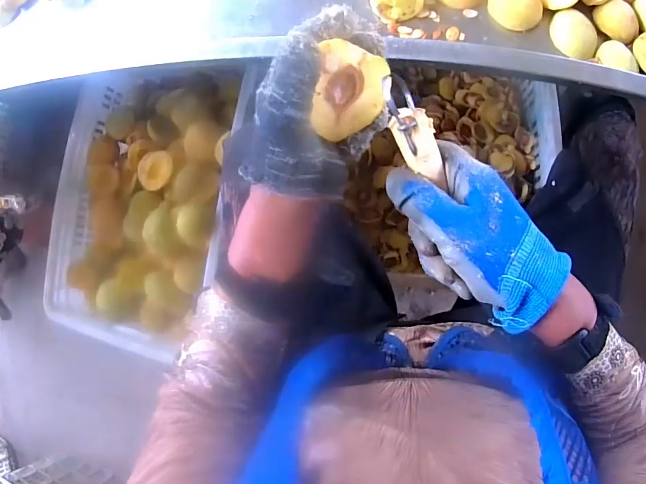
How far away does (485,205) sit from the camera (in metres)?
0.243

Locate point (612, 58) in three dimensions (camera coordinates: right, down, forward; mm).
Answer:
(335, -210, 376)

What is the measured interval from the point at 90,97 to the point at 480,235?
71.2 cm

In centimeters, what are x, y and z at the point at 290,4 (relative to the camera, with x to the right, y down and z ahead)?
(-4.0, -29.7, 47.7)

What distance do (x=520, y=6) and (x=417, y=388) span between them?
421 mm

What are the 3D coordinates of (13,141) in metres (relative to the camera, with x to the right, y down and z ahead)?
(-0.866, -0.281, 0.946)

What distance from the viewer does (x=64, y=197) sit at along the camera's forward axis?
678 mm

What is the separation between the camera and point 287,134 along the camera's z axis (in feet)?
0.814

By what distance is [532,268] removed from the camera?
0.232m

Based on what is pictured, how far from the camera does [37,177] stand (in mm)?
1010

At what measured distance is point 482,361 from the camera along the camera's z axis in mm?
336

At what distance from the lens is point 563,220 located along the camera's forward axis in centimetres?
44.1

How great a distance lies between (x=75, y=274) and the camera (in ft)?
2.397

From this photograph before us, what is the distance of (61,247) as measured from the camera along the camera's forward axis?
0.695m
